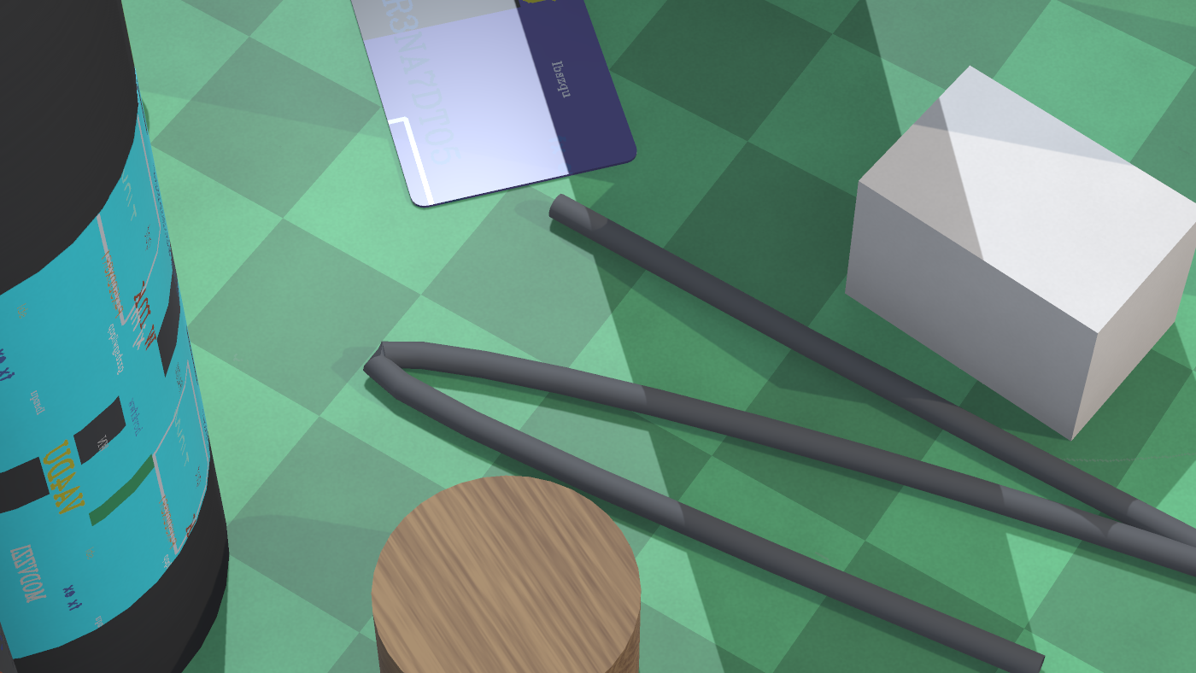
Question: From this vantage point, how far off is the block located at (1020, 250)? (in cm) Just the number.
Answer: 63.9

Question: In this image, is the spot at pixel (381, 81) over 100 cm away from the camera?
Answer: no

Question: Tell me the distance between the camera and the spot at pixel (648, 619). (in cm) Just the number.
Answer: 63.8

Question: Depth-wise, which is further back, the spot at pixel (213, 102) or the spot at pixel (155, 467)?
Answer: spot at pixel (213, 102)

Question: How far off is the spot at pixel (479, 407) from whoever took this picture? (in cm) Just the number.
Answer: 66.7

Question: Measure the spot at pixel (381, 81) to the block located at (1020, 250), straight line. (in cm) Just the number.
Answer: 16.6

